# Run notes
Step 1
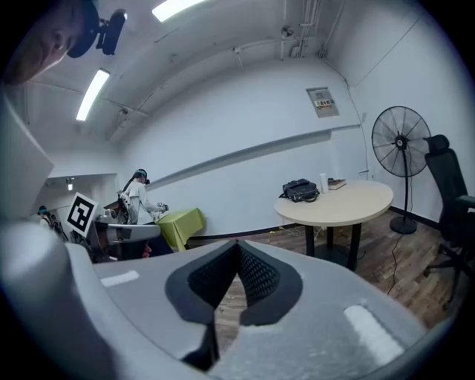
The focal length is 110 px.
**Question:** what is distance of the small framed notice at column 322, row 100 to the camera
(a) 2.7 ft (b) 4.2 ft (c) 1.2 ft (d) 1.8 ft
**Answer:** (b) 4.2 ft

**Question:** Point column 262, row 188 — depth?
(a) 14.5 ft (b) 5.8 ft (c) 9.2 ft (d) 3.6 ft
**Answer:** (b) 5.8 ft

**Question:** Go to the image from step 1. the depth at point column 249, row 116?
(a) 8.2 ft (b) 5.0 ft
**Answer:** (b) 5.0 ft

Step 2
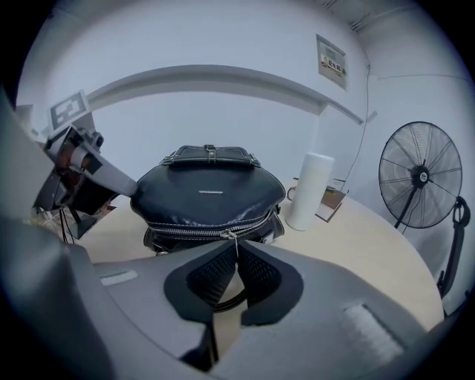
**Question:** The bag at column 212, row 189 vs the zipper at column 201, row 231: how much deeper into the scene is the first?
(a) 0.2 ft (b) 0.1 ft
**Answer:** (a) 0.2 ft

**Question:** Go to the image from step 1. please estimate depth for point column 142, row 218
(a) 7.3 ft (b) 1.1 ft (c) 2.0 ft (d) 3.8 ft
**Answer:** (d) 3.8 ft

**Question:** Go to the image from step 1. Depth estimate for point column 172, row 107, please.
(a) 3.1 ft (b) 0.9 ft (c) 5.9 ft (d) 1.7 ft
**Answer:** (c) 5.9 ft

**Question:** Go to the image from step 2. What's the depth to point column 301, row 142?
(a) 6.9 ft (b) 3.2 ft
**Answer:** (b) 3.2 ft

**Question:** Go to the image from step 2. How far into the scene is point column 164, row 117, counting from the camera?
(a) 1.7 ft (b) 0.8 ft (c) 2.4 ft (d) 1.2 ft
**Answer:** (c) 2.4 ft

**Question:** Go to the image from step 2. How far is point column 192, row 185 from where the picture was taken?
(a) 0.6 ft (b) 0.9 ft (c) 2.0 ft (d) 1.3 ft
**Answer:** (a) 0.6 ft

